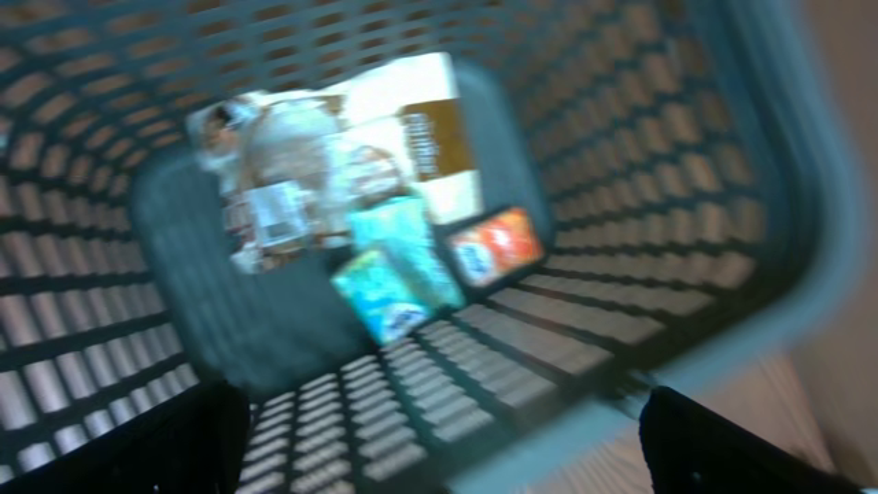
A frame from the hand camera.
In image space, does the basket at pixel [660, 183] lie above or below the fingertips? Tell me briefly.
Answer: In the 2D image, the basket at pixel [660, 183] is above the fingertips.
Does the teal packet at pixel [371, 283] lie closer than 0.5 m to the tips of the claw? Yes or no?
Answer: Yes
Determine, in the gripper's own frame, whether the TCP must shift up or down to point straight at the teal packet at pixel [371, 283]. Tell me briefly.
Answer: The gripper should go down.
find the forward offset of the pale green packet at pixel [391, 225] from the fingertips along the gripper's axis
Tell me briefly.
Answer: About 0.291 m, forward only.
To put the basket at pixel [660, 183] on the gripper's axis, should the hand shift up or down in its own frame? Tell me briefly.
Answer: It's down.
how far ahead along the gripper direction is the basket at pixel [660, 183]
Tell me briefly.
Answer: 0.231 m forward.
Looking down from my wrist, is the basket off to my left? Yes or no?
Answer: No
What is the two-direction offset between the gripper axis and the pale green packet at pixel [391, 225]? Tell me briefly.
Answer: Move the gripper 0.043 m left and 0.083 m down.
